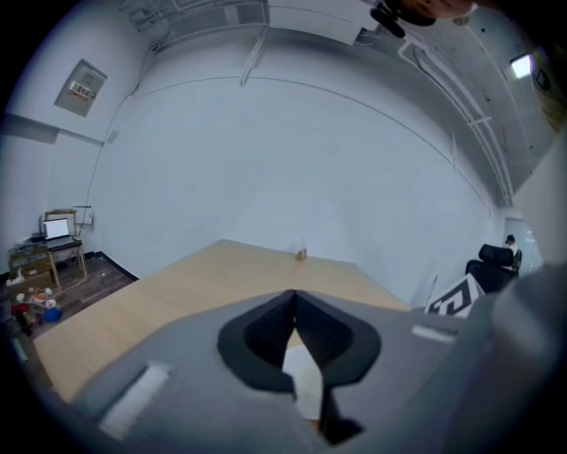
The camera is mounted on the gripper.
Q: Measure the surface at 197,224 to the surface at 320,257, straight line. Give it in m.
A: It's about 0.882 metres.
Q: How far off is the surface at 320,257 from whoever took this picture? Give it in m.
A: 0.894 metres.
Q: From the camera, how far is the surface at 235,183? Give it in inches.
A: I'd say 32.0 inches.
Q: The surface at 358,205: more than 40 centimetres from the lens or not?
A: Yes.
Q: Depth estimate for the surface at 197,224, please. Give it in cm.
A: Estimated at 82.2 centimetres.
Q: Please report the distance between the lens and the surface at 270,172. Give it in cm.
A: Its depth is about 81.8 centimetres.
